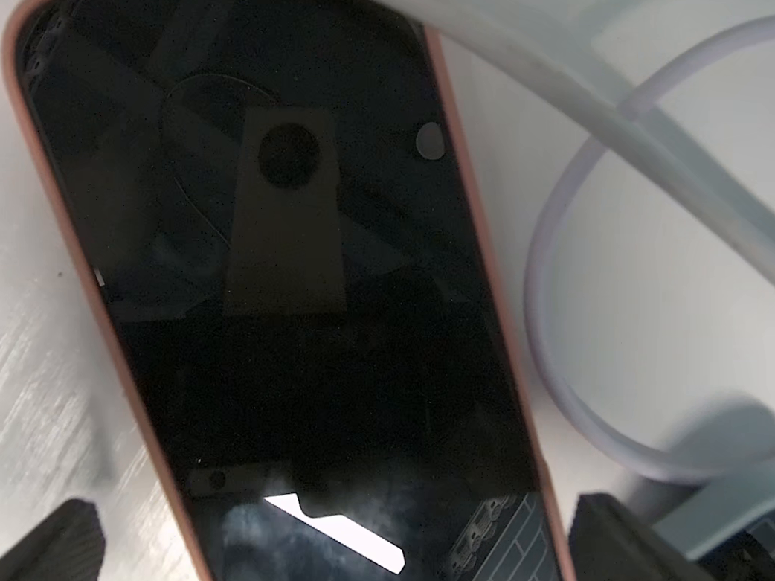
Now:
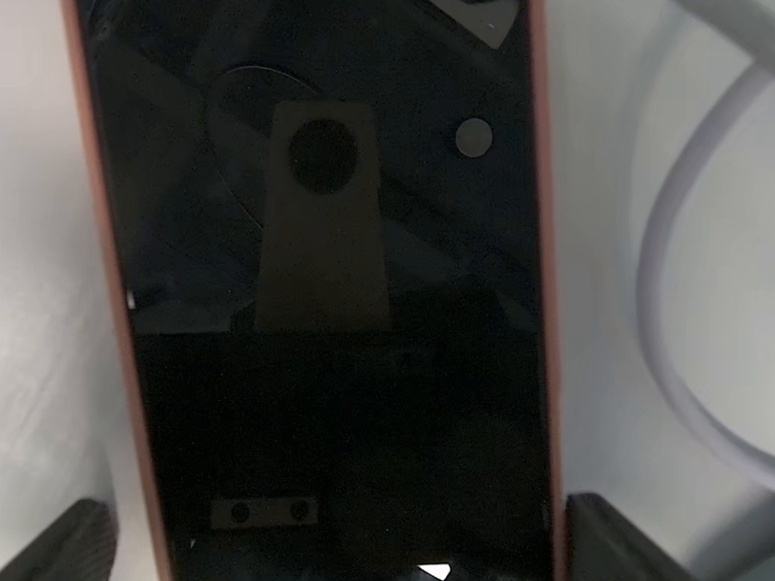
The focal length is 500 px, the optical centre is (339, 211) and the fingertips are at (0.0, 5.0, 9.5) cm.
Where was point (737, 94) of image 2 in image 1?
[593, 147]
